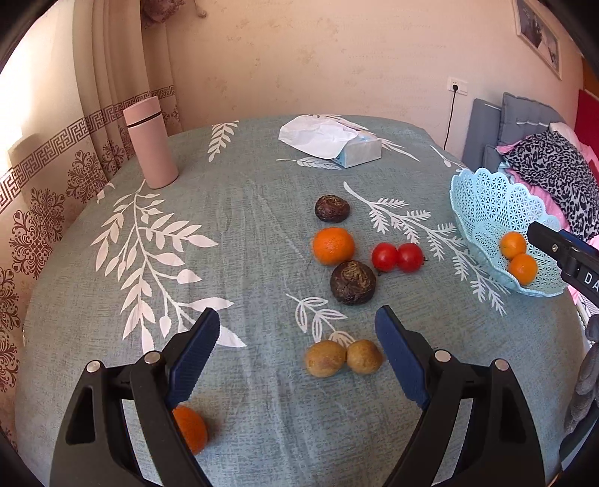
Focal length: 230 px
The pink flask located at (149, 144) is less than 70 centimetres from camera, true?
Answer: Yes
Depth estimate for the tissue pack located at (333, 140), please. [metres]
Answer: 0.326 metres
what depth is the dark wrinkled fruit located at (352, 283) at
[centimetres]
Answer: 18.4 centimetres
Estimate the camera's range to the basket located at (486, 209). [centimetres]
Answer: 25.5 centimetres
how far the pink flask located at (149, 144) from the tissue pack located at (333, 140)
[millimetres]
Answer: 298 millimetres
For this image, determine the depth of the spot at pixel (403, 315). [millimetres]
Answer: 180 millimetres
